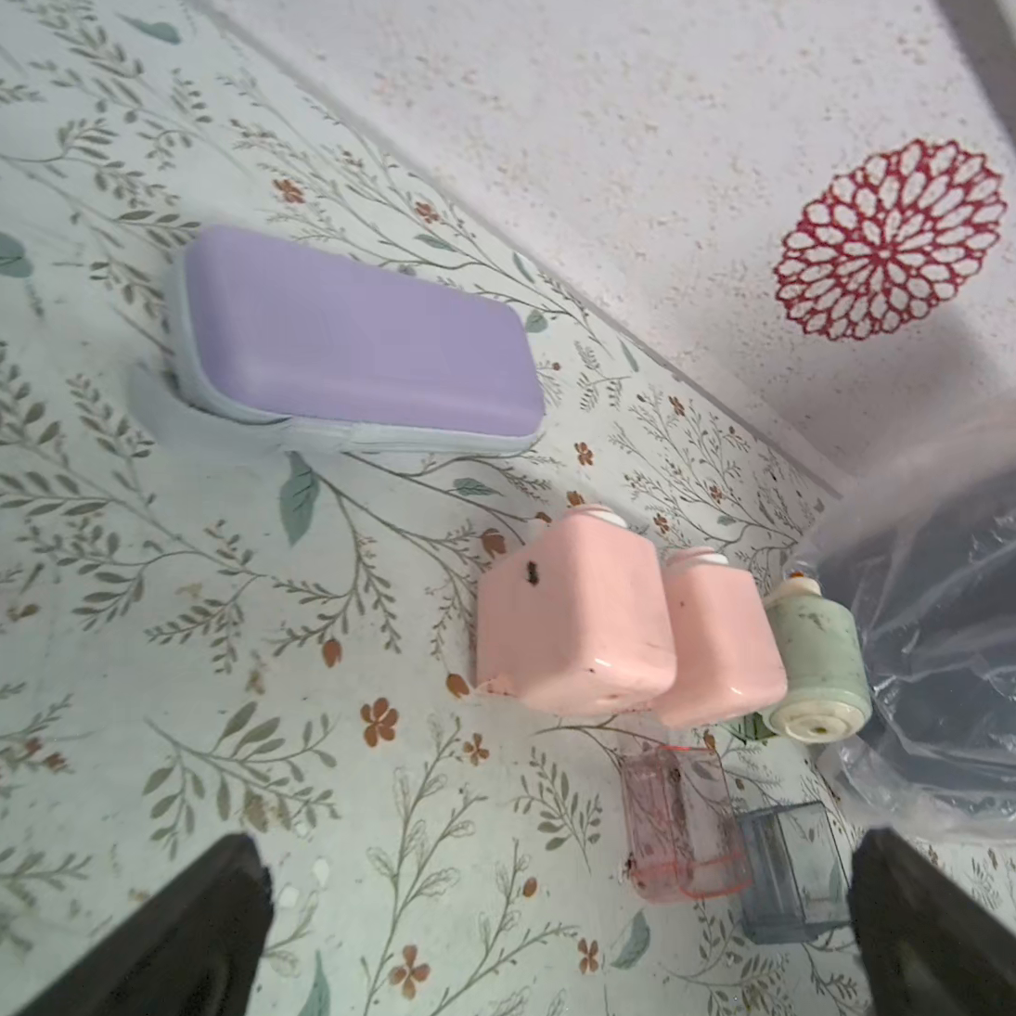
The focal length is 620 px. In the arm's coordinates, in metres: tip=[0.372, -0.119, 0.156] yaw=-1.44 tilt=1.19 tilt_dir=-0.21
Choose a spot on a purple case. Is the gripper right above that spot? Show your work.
Purple case: at (355, 346)
Going straight down, the gripper lands at: (260, 916)
Error right in the image ~ -0.027 m, ignoring height (the point only appears right of the landing spot because of the viewpoint)
Error up in the image ~ 0.176 m
Image right, in the arm's axes = (cos(yaw), sin(yaw)) = (cos(-1.44), sin(-1.44)) = (0.130, -0.991)
Image up, in the arm's axes = (-sin(yaw), cos(yaw)) = (0.991, 0.130)
Move = error right * image right + error up * image up = -0.027 * (0.130, -0.991) + 0.176 * (0.991, 0.130) = (0.171, 0.050) m
Target = tip + move = (0.372, -0.119) + (0.171, 0.050) = (0.543, -0.069) m
Distance to move = sqrt(0.171**2 + 0.050**2) = 0.178 m
Lined up (within 0.02 m)? 0.178 >= 0.02, so no
